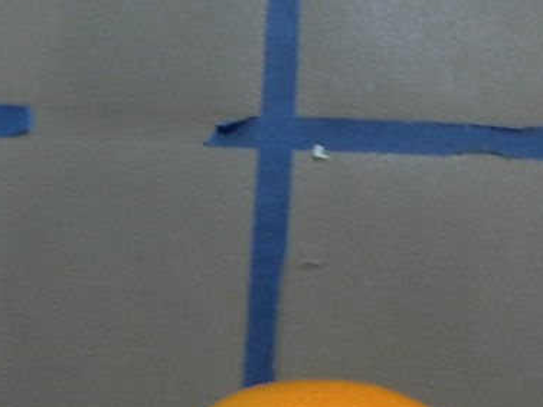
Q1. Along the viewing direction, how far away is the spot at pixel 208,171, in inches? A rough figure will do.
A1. Estimated at 8 in.

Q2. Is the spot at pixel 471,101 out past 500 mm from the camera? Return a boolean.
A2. false

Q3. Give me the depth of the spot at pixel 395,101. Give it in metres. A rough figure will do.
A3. That's 0.19 m.

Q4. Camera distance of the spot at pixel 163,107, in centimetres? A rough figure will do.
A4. It's about 20 cm away.

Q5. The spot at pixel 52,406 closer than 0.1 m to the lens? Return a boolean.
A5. false

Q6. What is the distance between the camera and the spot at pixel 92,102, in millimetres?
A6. Maybe 198 mm.

